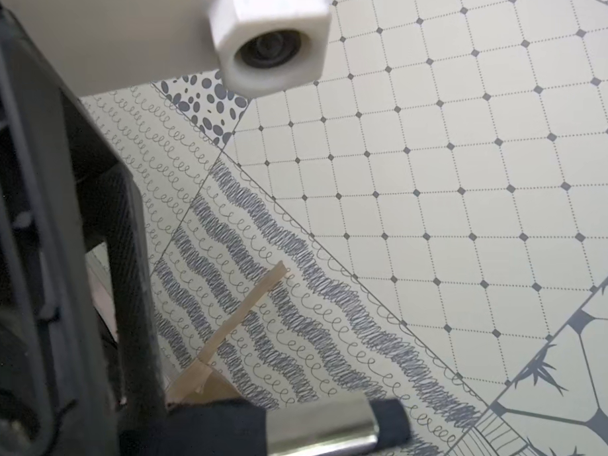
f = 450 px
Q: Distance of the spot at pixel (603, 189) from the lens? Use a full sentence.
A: The spot at pixel (603, 189) is at a depth of 41.3 centimetres.
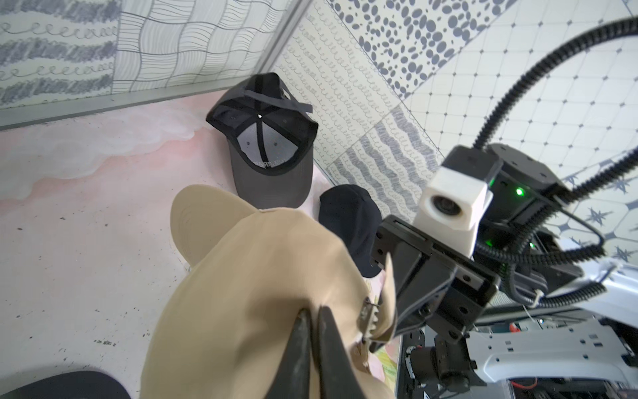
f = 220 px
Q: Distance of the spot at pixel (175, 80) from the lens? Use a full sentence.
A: The spot at pixel (175, 80) is at a depth of 46.2 centimetres.
